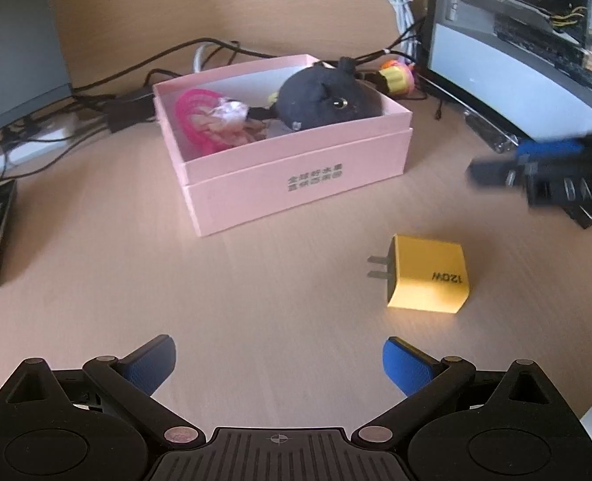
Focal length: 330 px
Q: Could you estimate how far point (129, 392) is from the camera in mm? Roughly is fine.
A: 71 mm.
Q: Need depth of point (39, 157) from the camera. Report lengths in mm. Roughly is fine.
A: 358 mm.
Q: Estimate how far from the lens point (121, 78) is. Report lengths in mm. Roughly is fine.
A: 399 mm.
Q: From where this photo was taken, how far away is point (113, 283) in mm? Roughly is fine.
A: 218 mm.
Q: Need depth of point (213, 190) from the camera. Report lengths in mm. Roughly is fine.
A: 226 mm.
Q: How far into the scene is point (86, 153), counting from the camera in mm? Roughly is fine.
A: 353 mm.
Q: Straight-line distance, point (213, 190) to point (39, 157) in mm? Roughly is fine.
A: 348 mm.
Q: What's the depth of point (411, 207) in this frame in mm? Roughly is fine.
A: 275 mm.
